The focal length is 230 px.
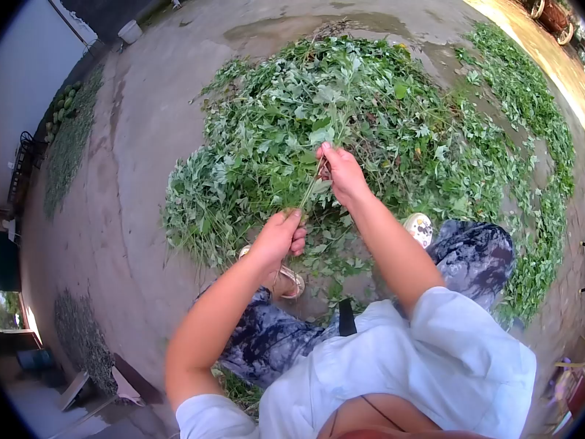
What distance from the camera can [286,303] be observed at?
78.3 cm

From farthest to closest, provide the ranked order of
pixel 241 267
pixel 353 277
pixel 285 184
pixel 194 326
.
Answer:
pixel 353 277 → pixel 285 184 → pixel 241 267 → pixel 194 326

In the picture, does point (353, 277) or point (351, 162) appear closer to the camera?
point (351, 162)

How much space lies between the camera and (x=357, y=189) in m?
0.34

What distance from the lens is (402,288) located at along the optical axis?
31.3cm

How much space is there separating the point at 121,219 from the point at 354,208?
126.7 cm

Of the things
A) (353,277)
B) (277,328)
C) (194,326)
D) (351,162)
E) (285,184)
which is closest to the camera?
(194,326)

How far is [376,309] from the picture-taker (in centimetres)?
41.3

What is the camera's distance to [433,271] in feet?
0.99

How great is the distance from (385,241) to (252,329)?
276 millimetres

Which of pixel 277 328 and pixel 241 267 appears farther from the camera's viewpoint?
pixel 277 328

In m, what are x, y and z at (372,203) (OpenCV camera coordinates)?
(0.127, -0.025, 0.340)

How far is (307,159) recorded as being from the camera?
37.4cm

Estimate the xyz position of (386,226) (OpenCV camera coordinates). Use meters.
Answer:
(0.145, 0.012, 0.327)

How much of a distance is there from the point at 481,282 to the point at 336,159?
0.34 m

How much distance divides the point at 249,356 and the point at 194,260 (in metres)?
0.61

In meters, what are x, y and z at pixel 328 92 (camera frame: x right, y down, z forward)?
(0.068, -0.243, 0.375)

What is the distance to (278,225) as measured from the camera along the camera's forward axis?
329 millimetres

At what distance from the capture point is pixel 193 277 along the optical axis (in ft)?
2.88

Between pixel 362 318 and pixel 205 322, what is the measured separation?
0.962ft

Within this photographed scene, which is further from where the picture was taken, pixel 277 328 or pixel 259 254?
pixel 277 328

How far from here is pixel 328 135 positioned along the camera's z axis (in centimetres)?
37.3

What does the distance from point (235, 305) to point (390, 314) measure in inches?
11.35
